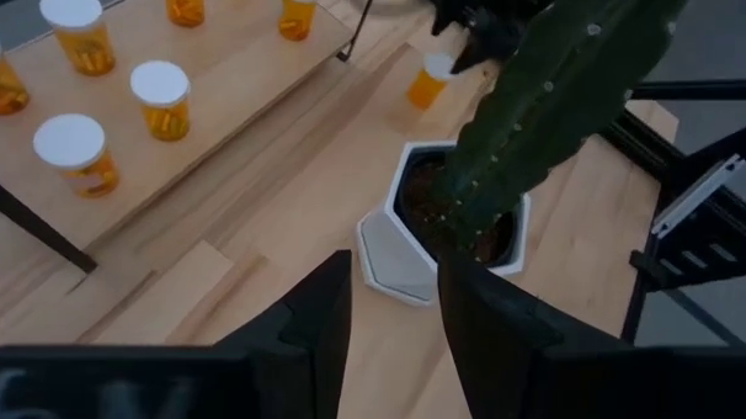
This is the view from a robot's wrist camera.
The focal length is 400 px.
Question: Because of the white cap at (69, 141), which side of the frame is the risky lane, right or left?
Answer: left

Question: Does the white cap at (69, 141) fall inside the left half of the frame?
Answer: yes

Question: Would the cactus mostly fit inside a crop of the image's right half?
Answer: yes

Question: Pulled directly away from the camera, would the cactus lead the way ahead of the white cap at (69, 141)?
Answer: no

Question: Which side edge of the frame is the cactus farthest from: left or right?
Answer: left

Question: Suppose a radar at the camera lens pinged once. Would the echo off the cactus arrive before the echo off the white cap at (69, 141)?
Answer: yes

